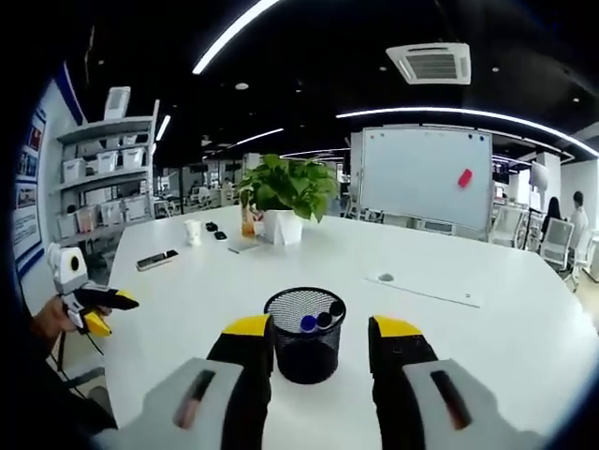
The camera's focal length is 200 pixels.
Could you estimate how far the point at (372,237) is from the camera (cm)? 79.2
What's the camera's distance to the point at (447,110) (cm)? 253.2
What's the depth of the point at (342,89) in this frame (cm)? 272.9
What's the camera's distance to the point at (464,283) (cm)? 38.7
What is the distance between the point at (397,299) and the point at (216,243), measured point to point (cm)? 67.1
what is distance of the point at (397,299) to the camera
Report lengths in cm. 36.8
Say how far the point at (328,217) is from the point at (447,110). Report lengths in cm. 351.6
